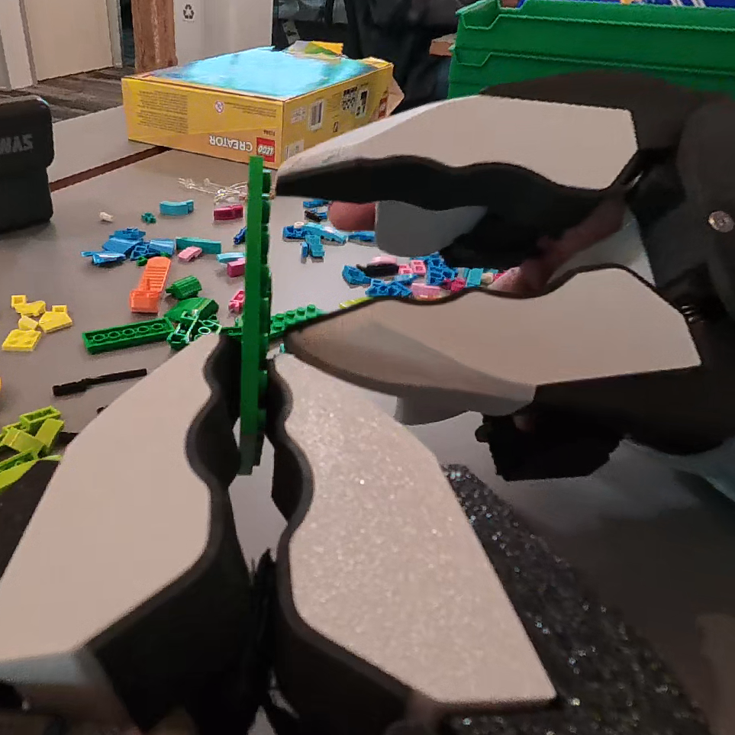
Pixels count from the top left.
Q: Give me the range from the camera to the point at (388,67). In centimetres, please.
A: 75
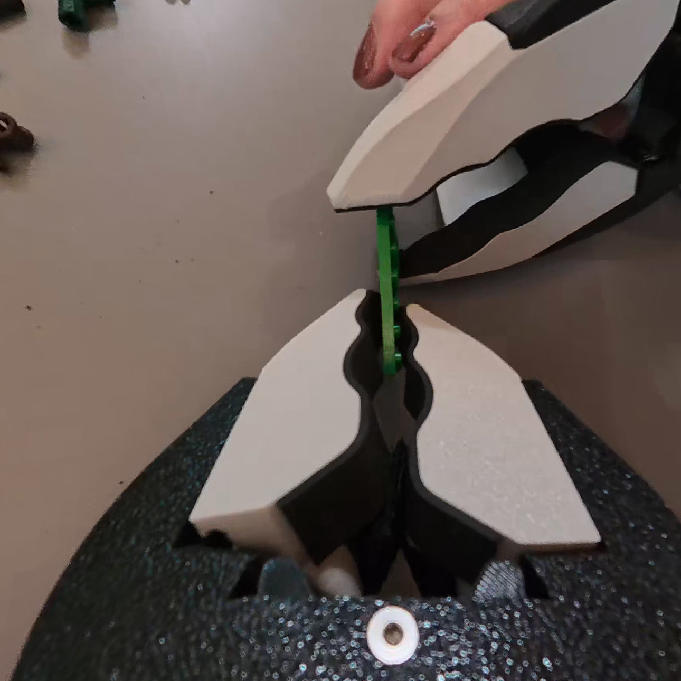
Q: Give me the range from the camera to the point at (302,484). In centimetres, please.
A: 7
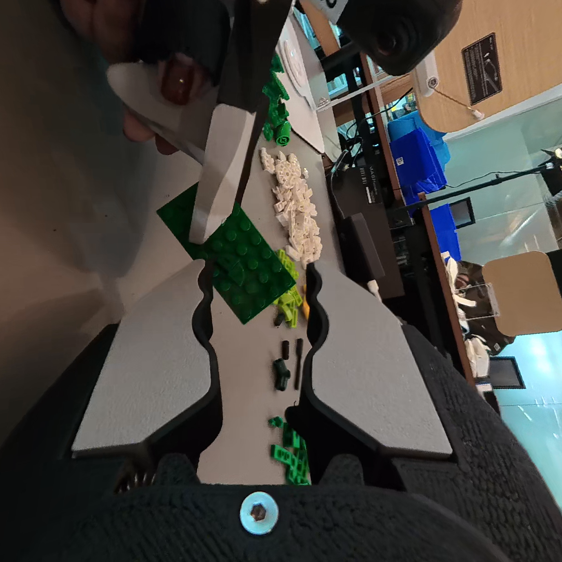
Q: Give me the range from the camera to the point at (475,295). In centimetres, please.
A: 166
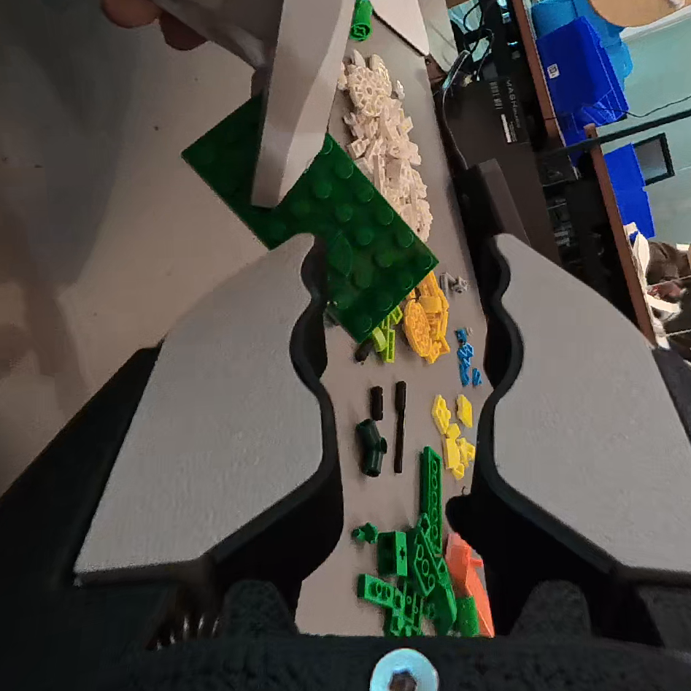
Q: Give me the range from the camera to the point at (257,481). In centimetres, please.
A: 8
